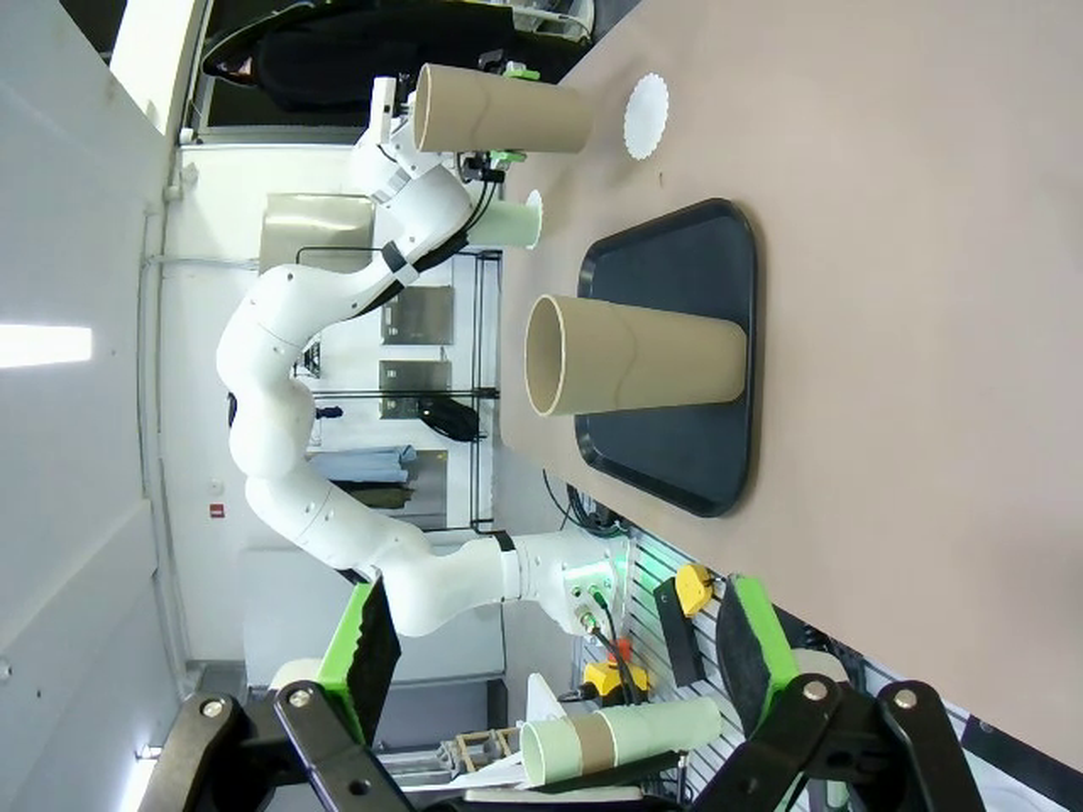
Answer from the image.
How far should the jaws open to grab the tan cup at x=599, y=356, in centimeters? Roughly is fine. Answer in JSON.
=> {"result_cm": 7}
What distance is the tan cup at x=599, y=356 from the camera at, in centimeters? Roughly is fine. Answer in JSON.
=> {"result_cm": 40}
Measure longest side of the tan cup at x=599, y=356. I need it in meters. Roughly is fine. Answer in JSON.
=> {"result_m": 0.17}
